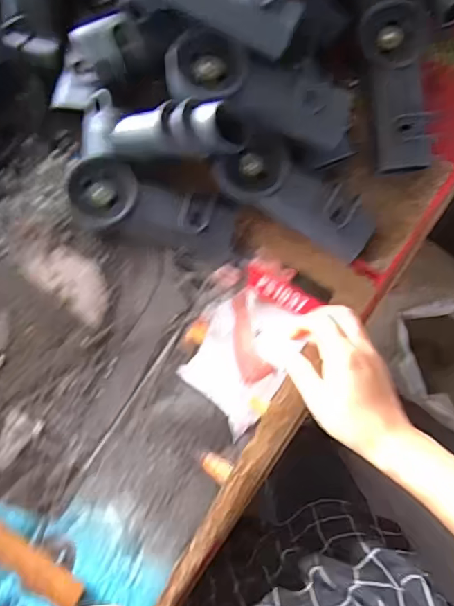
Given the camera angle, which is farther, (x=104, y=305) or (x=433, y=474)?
(x=104, y=305)

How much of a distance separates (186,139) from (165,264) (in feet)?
0.477

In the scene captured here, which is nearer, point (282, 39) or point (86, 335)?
point (282, 39)

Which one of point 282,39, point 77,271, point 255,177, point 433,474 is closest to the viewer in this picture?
point 433,474

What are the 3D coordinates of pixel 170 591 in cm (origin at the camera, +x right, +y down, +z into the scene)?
(-5.2, 26.4, 46.6)

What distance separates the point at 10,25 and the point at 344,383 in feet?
1.518

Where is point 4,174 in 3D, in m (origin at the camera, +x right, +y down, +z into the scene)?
(-0.230, -0.132, 0.511)

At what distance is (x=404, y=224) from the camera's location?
0.496 m

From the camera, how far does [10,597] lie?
18.70 inches

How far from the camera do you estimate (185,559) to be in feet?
1.544

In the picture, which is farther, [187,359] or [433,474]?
[187,359]

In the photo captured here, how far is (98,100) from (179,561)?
43.6cm

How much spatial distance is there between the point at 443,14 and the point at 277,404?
16.45 inches

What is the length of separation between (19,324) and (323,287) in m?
0.311

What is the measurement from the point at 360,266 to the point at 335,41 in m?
0.234

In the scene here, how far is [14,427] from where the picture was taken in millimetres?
496

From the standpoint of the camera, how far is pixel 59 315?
1.663ft

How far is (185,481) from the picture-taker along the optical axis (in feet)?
1.577

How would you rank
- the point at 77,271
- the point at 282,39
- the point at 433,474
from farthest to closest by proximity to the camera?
the point at 77,271, the point at 282,39, the point at 433,474

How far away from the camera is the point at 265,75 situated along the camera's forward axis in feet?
1.408

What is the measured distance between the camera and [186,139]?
0.407 meters

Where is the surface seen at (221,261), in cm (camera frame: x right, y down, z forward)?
(-0.5, -4.3, 50.9)

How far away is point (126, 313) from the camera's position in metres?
0.507
